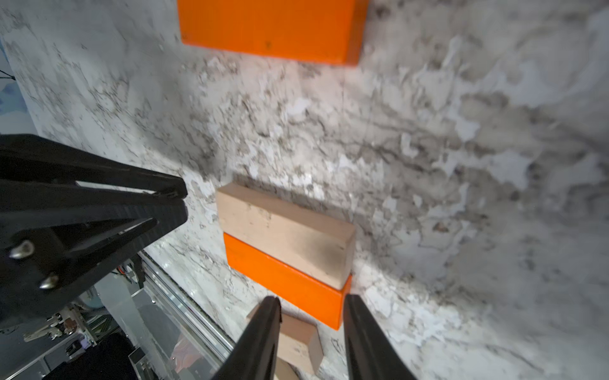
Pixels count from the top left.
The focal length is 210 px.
Q: How far does the spot at [525, 160] lie from the point of view of this shot in centimeters?
A: 6.6
Q: Estimate the distance that separates the spot at [405, 302] and the spot at [533, 147]. Give it in centimeters.
A: 7.9
Q: Estimate how far from the lens the spot at [434, 188] is. Give it in centimeters.
A: 8.2
Q: If you measured from the camera, would the spot at [405, 302] or the spot at [156, 84] be closer?
A: spot at [405, 302]
